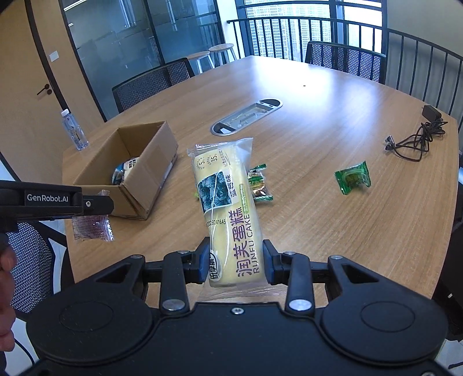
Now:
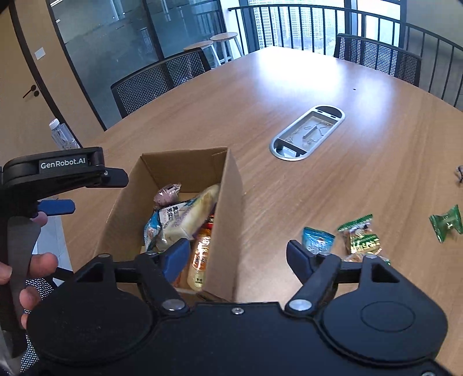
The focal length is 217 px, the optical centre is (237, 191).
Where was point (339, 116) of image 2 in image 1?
[277, 105]
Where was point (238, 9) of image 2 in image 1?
[236, 22]
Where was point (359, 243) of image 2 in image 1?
[247, 181]
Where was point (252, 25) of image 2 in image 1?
[248, 36]
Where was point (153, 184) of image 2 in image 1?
[125, 151]
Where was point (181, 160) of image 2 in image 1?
[140, 131]
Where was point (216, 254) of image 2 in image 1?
[137, 172]
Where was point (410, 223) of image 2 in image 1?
[309, 175]
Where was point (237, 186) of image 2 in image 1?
[170, 145]
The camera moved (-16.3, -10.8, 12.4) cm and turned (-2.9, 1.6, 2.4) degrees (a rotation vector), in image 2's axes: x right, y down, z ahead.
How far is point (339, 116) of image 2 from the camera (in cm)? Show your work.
In image 1: (277, 105)
Lens distortion: too large to triangulate
Depth ~ 47.2 cm
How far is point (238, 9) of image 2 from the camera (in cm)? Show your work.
In image 1: (236, 22)
Lens distortion: too large to triangulate
Depth ~ 170.4 cm
